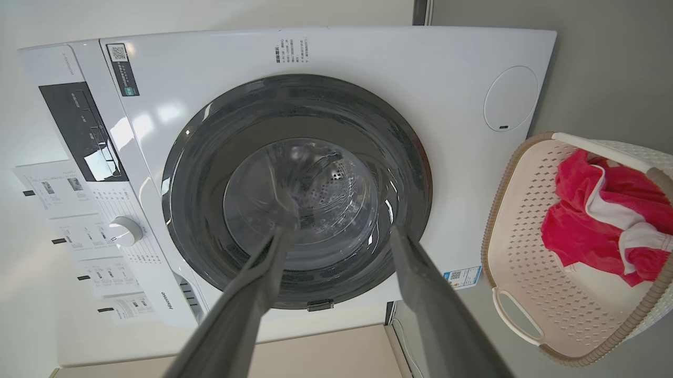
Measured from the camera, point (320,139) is 0.444 m away.
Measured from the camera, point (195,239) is 0.485 m away.
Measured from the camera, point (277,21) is 0.770 m away.
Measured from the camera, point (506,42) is 0.412 m away.
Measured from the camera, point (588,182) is 0.327 m away.
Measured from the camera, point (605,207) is 0.301 m away.
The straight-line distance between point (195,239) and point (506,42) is 0.637 m.
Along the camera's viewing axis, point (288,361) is 1.476 m out.
